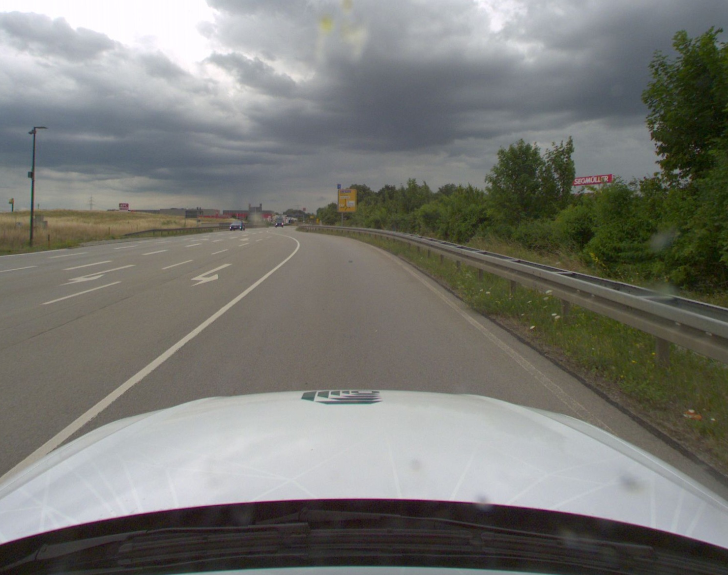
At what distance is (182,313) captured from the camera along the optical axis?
7.77m

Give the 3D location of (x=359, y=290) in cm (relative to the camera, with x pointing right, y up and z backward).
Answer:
(-14, -3, -990)

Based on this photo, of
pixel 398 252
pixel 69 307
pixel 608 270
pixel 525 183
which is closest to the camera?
pixel 69 307

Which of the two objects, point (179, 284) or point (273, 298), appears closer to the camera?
point (273, 298)

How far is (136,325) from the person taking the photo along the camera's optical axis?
6.81m

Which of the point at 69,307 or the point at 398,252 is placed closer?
the point at 69,307

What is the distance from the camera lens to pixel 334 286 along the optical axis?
1052 centimetres

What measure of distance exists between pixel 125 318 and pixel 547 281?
20.5ft

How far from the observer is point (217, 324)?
6.92 metres

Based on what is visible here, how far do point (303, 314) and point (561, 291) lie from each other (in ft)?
12.2

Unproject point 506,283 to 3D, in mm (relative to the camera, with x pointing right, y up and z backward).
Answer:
(2689, 127, -9416)

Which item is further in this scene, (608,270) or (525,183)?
(525,183)

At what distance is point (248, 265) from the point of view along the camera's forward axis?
1550 cm

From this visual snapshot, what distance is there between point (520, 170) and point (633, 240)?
10.7 meters

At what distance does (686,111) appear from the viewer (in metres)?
10.8

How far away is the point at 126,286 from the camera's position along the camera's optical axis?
35.4ft

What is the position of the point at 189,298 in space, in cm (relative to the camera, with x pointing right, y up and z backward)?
(-341, -18, -920)

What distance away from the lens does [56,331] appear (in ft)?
21.5

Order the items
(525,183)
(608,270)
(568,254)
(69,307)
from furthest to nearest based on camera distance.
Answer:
(525,183) > (568,254) > (608,270) > (69,307)

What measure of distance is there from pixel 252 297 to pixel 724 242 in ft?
28.6

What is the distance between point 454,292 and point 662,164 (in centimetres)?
660

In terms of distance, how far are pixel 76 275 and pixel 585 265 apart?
14150 millimetres

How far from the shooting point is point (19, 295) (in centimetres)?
973
